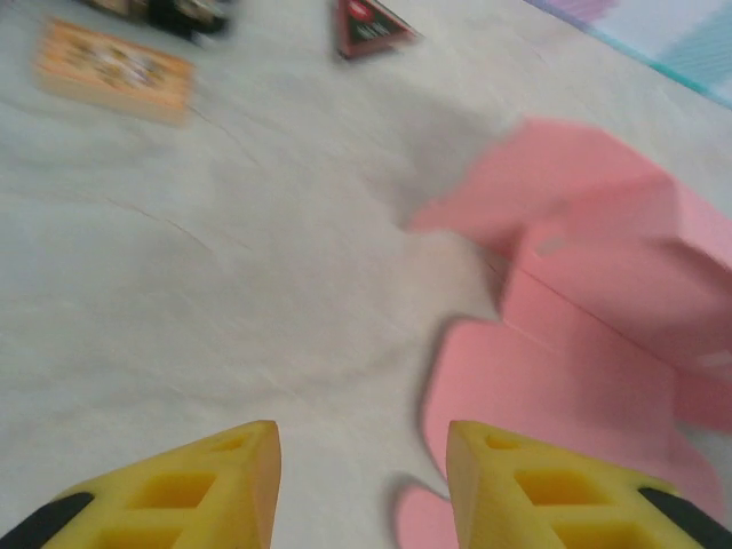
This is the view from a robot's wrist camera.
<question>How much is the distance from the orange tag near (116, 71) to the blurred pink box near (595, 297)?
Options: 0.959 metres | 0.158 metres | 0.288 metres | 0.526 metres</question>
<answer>0.288 metres</answer>
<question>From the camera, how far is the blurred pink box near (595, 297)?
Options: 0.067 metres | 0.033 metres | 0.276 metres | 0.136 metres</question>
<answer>0.276 metres</answer>
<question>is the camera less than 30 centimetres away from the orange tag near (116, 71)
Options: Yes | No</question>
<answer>Yes</answer>
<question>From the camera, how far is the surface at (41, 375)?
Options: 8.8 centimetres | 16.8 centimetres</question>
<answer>16.8 centimetres</answer>
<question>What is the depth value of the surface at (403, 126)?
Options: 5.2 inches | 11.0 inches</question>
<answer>11.0 inches</answer>
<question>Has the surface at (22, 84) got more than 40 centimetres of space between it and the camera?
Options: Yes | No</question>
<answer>No</answer>
